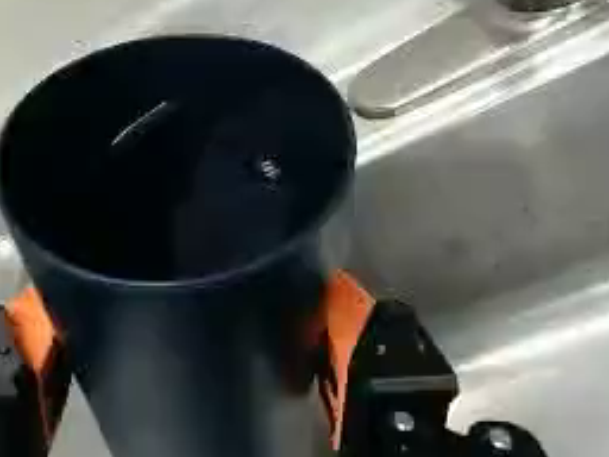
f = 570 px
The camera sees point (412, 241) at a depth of 0.414m.
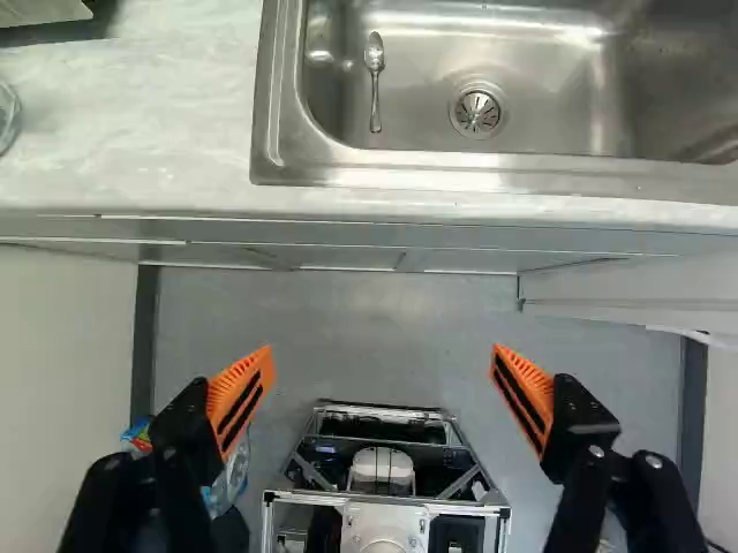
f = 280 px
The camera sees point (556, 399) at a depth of 0.117m.
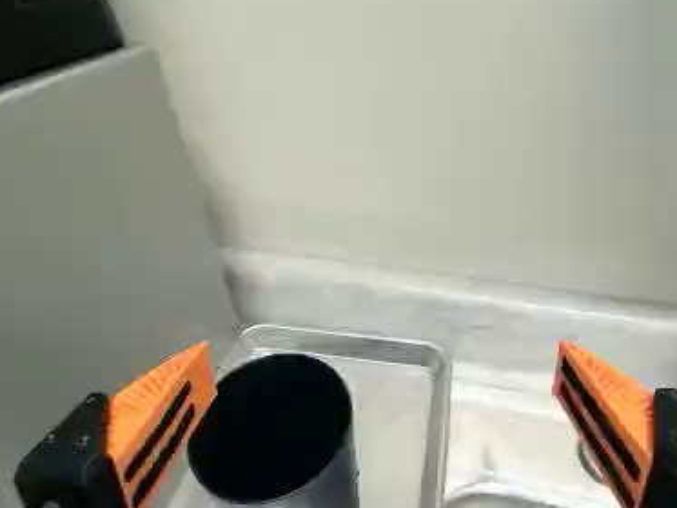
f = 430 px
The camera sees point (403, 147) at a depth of 0.372m.
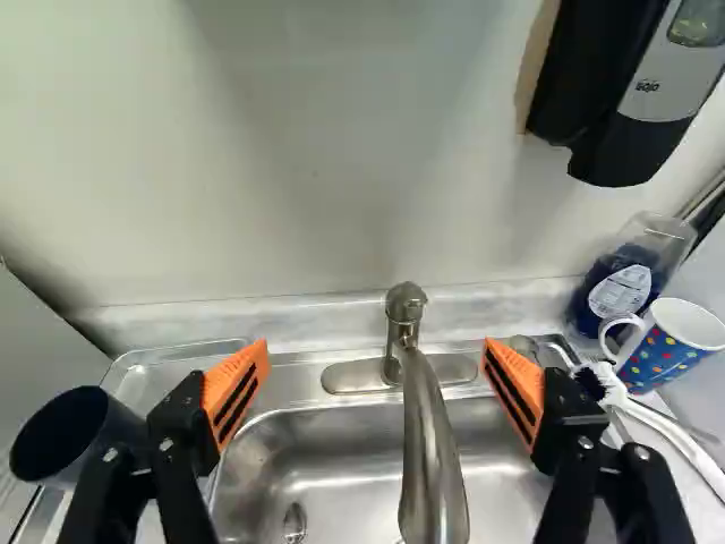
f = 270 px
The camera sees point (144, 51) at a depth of 0.239m.
